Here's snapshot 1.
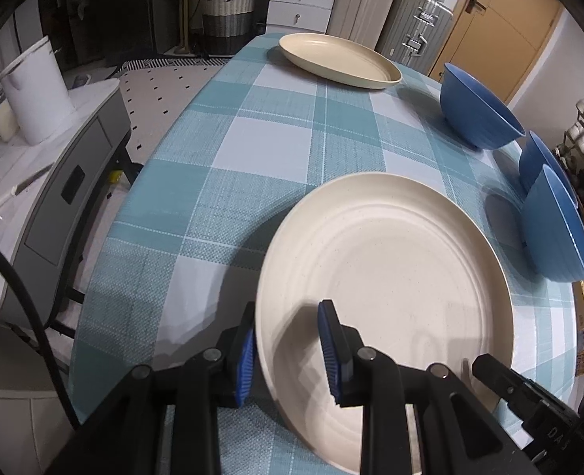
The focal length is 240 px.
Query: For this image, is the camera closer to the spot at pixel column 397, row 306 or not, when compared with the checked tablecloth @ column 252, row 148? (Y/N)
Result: Y
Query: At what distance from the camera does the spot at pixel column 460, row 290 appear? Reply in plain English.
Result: The depth of the spot at pixel column 460, row 290 is 148 mm.
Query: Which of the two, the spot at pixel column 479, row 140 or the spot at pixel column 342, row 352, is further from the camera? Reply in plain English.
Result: Comparing the spot at pixel column 479, row 140 with the spot at pixel column 342, row 352, the object at greater depth is the spot at pixel column 479, row 140.
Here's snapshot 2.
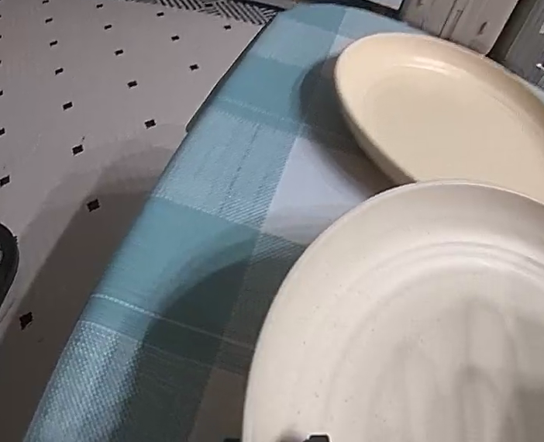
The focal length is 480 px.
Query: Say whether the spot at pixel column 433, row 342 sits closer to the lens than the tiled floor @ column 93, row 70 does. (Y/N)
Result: Y
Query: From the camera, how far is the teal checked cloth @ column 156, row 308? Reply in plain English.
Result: The teal checked cloth @ column 156, row 308 appears at a camera distance of 189 mm.
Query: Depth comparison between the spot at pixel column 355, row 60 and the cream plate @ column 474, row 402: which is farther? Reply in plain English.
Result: Looking at the spot at pixel column 355, row 60 and the cream plate @ column 474, row 402, the one further back is the spot at pixel column 355, row 60.
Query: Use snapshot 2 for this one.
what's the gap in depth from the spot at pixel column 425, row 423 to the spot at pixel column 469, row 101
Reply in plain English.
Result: Seen from the camera, the spot at pixel column 469, row 101 lies further off than the spot at pixel column 425, row 423 by about 192 mm.
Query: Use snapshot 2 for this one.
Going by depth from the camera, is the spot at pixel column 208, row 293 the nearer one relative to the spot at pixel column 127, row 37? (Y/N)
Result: Y
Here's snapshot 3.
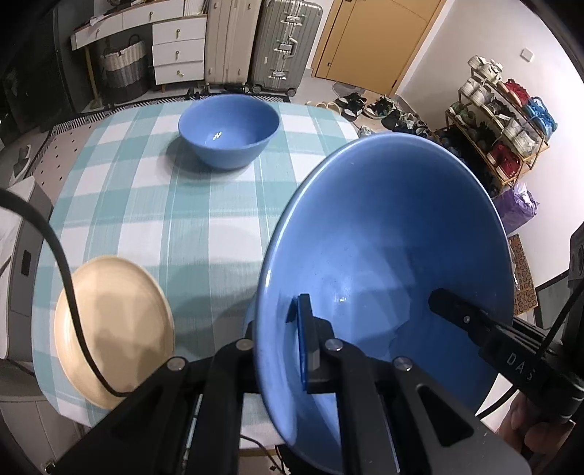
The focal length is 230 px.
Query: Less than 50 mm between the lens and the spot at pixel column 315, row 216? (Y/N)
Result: N
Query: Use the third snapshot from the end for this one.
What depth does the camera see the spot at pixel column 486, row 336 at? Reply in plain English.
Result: The depth of the spot at pixel column 486, row 336 is 131 mm.
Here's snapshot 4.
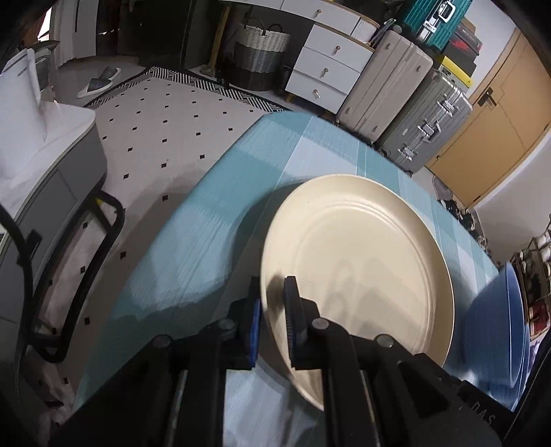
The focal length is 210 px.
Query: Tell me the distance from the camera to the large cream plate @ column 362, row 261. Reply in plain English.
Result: In this image, the depth of the large cream plate @ column 362, row 261 is roughly 158 mm.
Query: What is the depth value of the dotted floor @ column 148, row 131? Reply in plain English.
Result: The depth of the dotted floor @ column 148, row 131 is 723 mm.
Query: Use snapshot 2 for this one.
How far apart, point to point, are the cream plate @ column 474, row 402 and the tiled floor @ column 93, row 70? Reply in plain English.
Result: distance from the cream plate @ column 474, row 402 to the tiled floor @ column 93, row 70 is roughly 1066 mm
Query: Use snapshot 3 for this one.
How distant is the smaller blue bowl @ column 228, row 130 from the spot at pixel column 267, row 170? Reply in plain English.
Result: Straight-line distance, the spot at pixel column 267, row 170 to the smaller blue bowl @ column 228, row 130: 118 mm.
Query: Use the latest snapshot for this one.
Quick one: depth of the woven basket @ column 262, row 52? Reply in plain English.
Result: The woven basket @ column 262, row 52 appears at a camera distance of 904 mm.
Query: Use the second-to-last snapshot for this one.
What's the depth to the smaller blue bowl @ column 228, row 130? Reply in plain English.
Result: The distance from the camera to the smaller blue bowl @ column 228, row 130 comes out to 385 mm.
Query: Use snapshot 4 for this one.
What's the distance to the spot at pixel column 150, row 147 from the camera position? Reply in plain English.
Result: The spot at pixel column 150, row 147 is at a depth of 684 mm.
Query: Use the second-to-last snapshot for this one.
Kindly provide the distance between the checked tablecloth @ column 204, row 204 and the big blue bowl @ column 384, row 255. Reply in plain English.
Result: distance from the checked tablecloth @ column 204, row 204 to the big blue bowl @ column 384, row 255 is roughly 277 mm
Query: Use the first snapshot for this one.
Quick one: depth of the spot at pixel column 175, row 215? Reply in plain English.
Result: From the lens, the spot at pixel column 175, row 215 is about 152 mm away.
